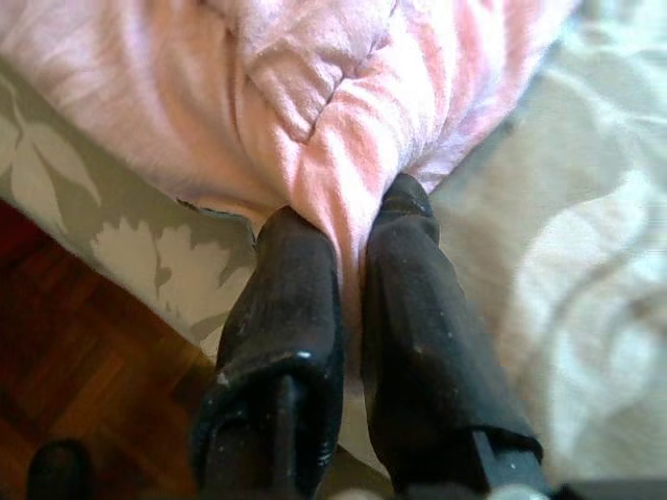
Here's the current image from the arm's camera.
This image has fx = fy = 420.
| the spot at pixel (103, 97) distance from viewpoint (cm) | 11.4 |
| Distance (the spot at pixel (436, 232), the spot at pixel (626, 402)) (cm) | 6.4 |
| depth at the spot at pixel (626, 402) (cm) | 9.8 |
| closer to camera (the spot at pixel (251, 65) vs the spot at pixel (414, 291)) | spot at pixel (414, 291) |
